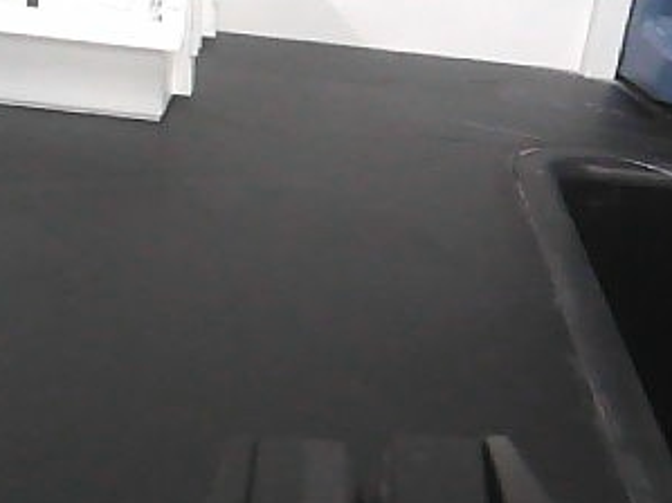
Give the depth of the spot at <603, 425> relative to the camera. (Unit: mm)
about 448 mm
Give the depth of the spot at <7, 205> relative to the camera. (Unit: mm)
about 543 mm
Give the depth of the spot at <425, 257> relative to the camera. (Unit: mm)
about 553 mm
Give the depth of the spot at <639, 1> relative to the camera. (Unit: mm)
about 822 mm
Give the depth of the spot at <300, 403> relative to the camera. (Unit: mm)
about 435 mm
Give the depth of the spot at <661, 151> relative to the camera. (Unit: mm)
about 731 mm
